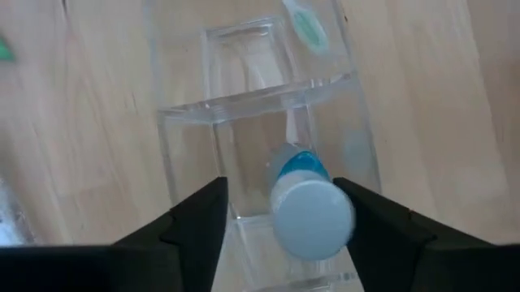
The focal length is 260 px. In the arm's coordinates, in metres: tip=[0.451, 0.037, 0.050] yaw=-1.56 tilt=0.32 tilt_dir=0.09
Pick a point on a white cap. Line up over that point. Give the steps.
White cap: pixel (309, 212)
Spot straight below the gripper: (284, 188)
Error right in the picture: about 0.005 m
Error up in the picture: about 0.000 m
Picture right, in the arm's axes = (cos(yaw), sin(yaw)) = (cos(-1.56), sin(-1.56)) = (0.011, -1.000)
Picture up, in the arm's axes = (-sin(yaw), cos(yaw)) = (1.000, 0.011)
Move = error right * picture right + error up * picture up = 0.005 * (0.011, -1.000) + 0.000 * (1.000, 0.011) = (0.000, -0.005) m
New position = tip + move = (0.451, 0.037) + (0.000, -0.005) = (0.451, 0.032) m
Distance to move = sqrt(0.000^2 + (-0.005)^2) = 0.005 m
Lined up before moving (within 0.02 m)? 0.005 < 0.02, so yes
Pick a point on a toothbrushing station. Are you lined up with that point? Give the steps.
Toothbrushing station: pixel (268, 122)
Spot straight below the gripper: (284, 188)
Error right in the picture: about -0.007 m
Error up in the picture: about 0.030 m
Picture right, in the arm's axes = (cos(yaw), sin(yaw)) = (cos(-1.56), sin(-1.56)) = (0.011, -1.000)
Picture up, in the arm's axes = (-sin(yaw), cos(yaw)) = (1.000, 0.011)
Move = error right * picture right + error up * picture up = -0.007 * (0.011, -1.000) + 0.030 * (1.000, 0.011) = (0.030, 0.007) m
New position = tip + move = (0.451, 0.037) + (0.030, 0.007) = (0.481, 0.044) m
Distance to move = sqrt(0.030^2 + 0.007^2) = 0.031 m
Lined up (within 0.02 m)? 0.031 >= 0.02, so no
